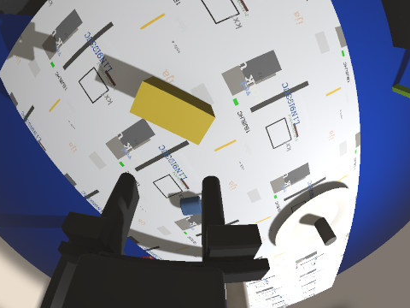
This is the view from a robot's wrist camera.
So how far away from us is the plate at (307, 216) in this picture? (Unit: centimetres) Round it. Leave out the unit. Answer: 39
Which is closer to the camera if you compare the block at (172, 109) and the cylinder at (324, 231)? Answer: block
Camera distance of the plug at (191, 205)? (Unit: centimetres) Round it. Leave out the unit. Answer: 32
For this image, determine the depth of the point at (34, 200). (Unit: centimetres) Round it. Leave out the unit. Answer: 120
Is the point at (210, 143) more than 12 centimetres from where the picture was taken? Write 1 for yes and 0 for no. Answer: 1
